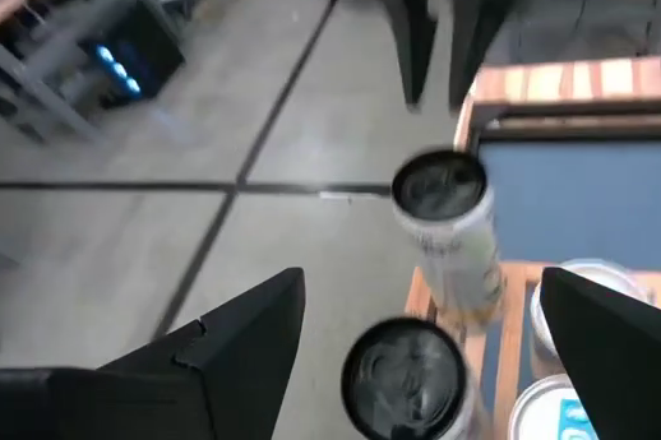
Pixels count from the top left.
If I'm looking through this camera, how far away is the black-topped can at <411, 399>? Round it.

roughly 16 cm

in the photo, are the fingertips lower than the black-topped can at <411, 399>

no

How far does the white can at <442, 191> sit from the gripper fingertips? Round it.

roughly 12 cm

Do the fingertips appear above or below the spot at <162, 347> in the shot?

above

